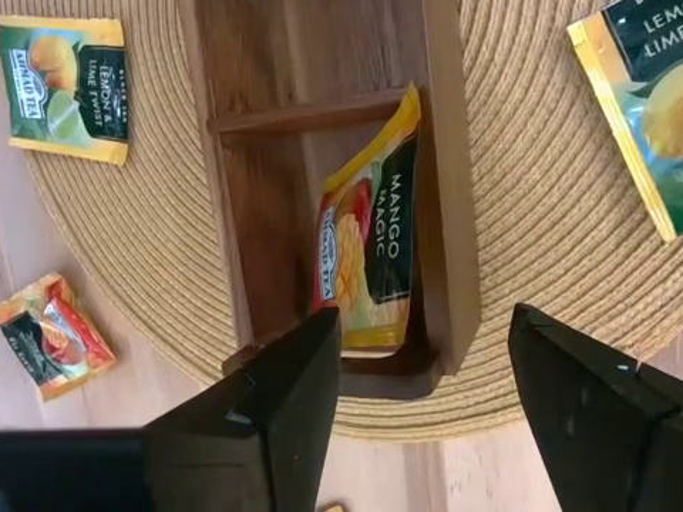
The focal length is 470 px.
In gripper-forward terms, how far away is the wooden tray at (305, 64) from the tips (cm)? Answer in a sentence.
The approach-axis offset between the TCP and the wooden tray at (305, 64) is 9.7cm.
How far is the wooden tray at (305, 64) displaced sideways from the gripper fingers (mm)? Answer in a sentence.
The lateral move that lines the hand up with the wooden tray at (305, 64) is 43mm left.
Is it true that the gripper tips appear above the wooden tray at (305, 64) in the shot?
No.
